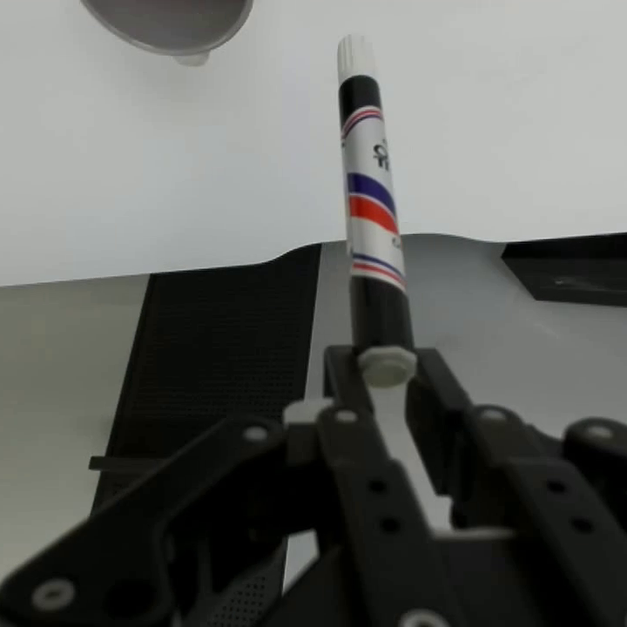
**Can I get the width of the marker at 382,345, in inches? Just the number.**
0.6

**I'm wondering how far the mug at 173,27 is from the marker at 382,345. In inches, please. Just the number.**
8.7

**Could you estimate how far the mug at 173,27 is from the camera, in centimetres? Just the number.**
30.7

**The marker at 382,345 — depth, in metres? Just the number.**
0.160

